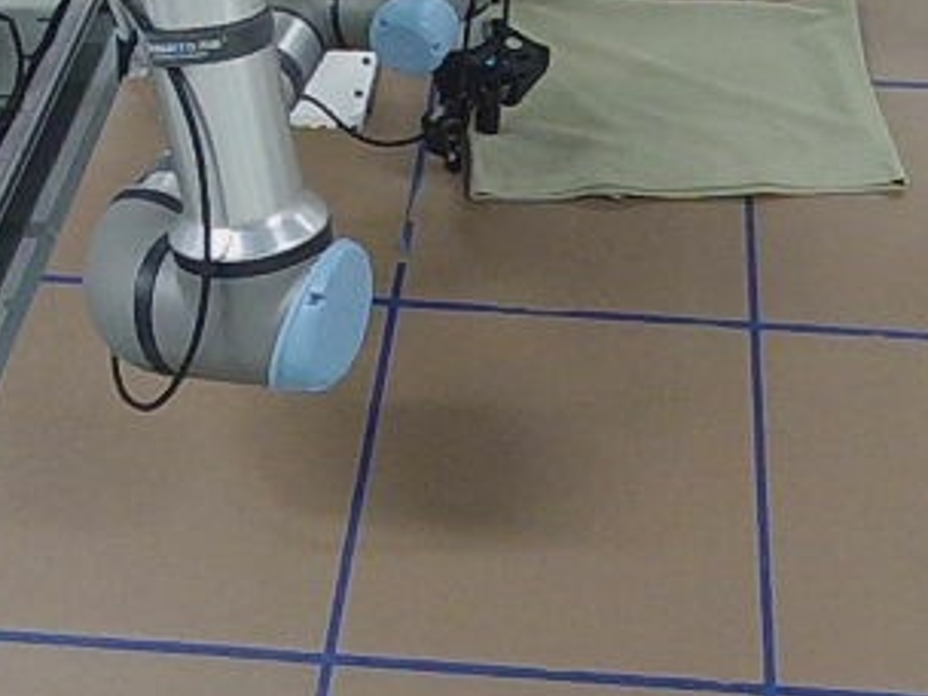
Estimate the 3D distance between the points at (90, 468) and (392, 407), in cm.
30.5
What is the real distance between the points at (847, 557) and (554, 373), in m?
0.35
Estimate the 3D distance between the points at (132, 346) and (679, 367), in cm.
57.7
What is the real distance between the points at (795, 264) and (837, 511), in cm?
31.2
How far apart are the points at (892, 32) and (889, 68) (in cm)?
8.4
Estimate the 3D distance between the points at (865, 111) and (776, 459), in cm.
51.7
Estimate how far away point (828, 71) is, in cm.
145.2
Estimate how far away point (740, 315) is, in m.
1.24
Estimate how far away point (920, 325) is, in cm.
123.4
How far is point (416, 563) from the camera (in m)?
1.07
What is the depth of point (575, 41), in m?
1.47
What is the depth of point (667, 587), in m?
1.06
